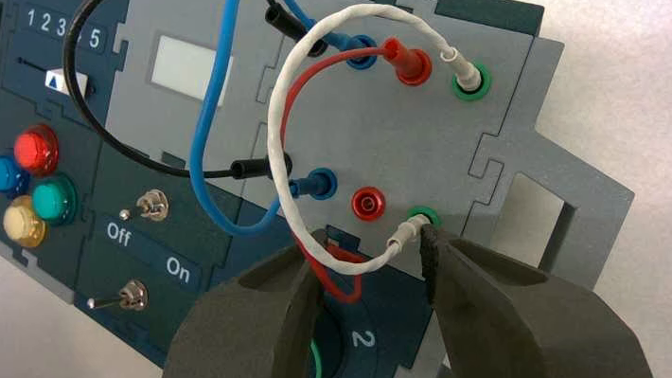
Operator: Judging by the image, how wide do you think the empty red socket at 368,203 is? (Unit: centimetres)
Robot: 1.4 centimetres.
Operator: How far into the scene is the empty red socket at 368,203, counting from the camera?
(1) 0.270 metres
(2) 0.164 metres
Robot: 2
